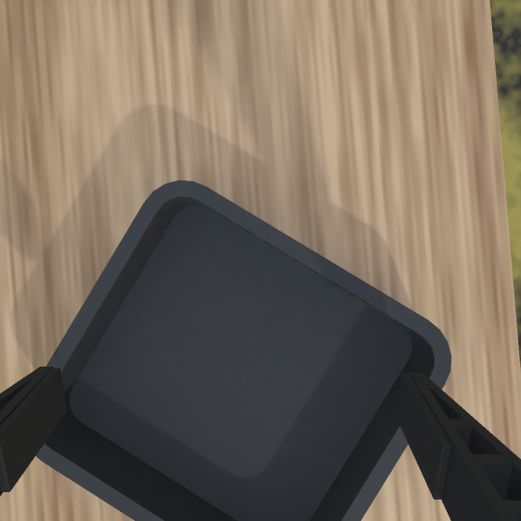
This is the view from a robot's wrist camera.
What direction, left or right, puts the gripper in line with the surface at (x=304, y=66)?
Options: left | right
right
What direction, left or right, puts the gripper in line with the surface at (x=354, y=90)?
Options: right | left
right
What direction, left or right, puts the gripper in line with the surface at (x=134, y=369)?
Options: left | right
left
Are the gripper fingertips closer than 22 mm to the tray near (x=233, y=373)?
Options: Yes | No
No
